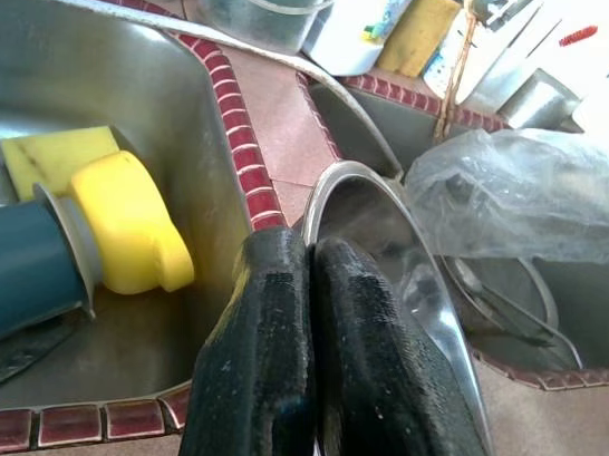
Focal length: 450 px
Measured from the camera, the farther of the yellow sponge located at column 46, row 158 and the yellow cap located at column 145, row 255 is the yellow sponge.
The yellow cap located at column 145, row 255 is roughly 0.049 m across.
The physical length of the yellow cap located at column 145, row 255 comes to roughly 0.097 m.
